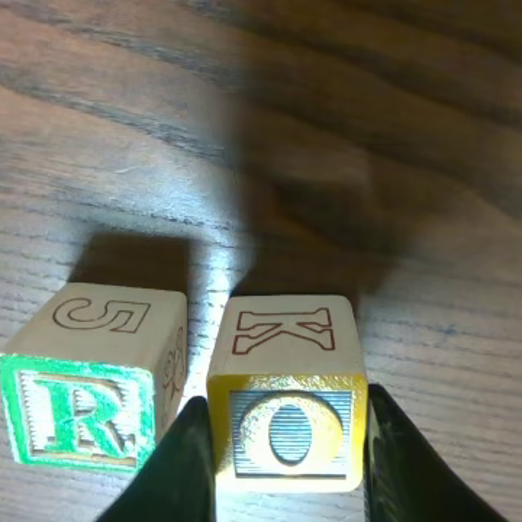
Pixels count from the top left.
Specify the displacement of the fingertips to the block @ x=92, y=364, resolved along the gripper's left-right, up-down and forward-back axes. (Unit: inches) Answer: Left by 1.3 in, up by 0.7 in, back by 0.1 in
